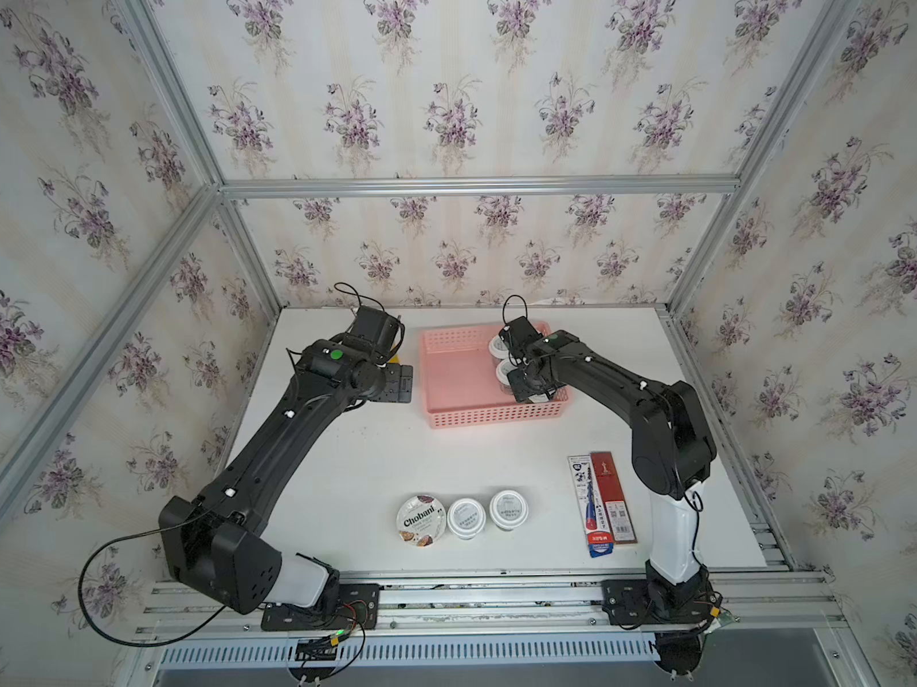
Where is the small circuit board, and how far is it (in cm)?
(323, 648), 72.2 cm
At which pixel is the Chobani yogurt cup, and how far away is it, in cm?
(421, 520), 79.7 cm
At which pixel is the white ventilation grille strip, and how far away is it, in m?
(585, 652), 0.712 m
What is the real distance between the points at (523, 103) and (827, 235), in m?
0.635
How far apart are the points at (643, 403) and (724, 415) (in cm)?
68.1
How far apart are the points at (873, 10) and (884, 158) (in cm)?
24.8
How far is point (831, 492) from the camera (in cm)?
77.3
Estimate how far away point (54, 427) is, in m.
0.549
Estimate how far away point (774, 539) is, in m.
0.847
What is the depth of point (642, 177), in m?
0.976
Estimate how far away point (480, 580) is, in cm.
78.5
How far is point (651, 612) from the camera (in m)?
0.729
